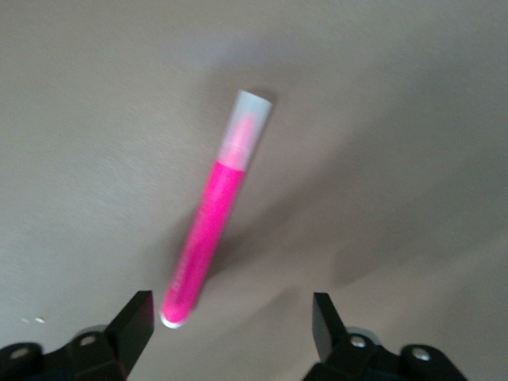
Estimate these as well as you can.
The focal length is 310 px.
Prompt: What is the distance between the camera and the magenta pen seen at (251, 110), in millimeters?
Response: Roughly 142 mm

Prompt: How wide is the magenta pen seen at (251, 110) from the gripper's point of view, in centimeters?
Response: Roughly 1.5 cm

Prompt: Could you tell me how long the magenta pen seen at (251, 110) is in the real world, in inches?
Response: Roughly 5.0 in

